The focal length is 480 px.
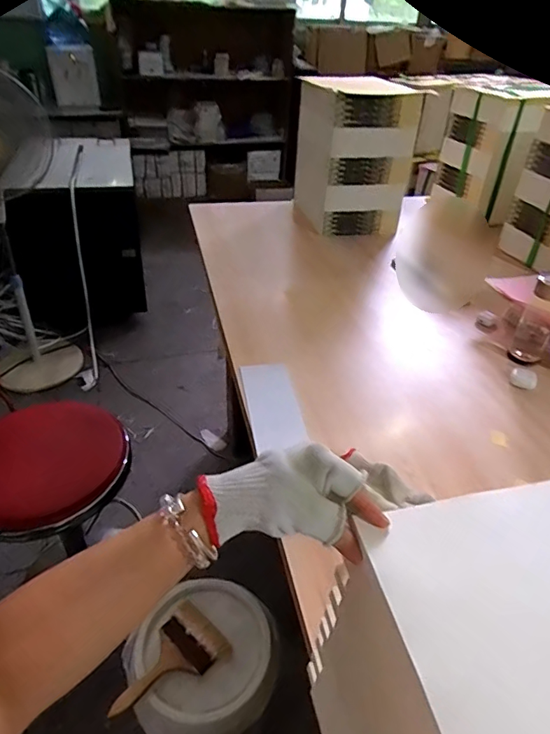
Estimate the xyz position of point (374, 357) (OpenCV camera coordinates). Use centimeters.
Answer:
(22.9, -2.3, 110.8)

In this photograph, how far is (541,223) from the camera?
4.622 ft

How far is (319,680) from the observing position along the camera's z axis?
1.654ft

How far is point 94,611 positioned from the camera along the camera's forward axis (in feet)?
1.08

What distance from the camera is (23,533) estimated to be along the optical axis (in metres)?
1.00

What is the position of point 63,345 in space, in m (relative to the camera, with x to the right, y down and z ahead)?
(-1.035, -0.104, 2.361)

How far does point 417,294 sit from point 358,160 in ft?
2.05

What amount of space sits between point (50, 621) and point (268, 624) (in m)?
0.71

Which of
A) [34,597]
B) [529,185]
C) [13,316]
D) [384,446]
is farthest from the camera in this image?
[13,316]

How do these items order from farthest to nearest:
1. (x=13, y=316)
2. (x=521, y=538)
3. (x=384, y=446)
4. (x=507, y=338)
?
(x=13, y=316)
(x=507, y=338)
(x=384, y=446)
(x=521, y=538)

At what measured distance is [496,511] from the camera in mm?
386

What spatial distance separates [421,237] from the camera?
1799mm

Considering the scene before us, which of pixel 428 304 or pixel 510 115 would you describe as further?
pixel 428 304

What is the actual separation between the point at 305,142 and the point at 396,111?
32.8cm

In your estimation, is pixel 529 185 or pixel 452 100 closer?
pixel 529 185

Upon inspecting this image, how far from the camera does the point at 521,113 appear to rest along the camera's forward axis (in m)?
1.54

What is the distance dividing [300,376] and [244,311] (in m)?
0.48

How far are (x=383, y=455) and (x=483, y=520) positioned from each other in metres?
0.44

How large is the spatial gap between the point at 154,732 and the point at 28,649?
0.66m

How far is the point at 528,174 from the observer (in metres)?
1.44

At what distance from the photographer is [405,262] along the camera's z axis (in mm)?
1840

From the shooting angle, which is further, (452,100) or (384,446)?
(452,100)

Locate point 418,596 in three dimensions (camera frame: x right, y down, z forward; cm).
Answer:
(10.1, 16.2, 34.0)
